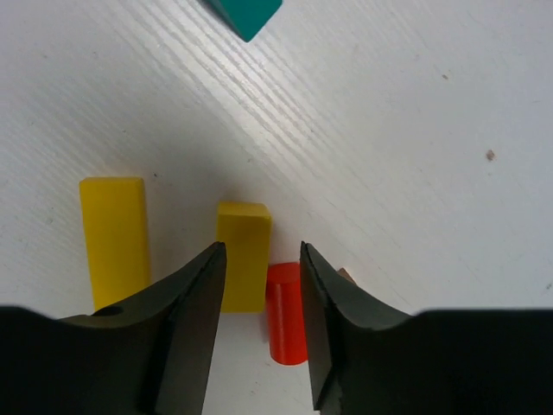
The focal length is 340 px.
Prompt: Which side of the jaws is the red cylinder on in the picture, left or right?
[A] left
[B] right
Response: B

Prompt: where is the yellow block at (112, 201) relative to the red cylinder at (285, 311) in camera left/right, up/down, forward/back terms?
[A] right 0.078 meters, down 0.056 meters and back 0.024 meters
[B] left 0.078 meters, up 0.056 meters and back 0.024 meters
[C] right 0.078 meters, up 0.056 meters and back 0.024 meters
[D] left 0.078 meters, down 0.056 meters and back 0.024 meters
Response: B

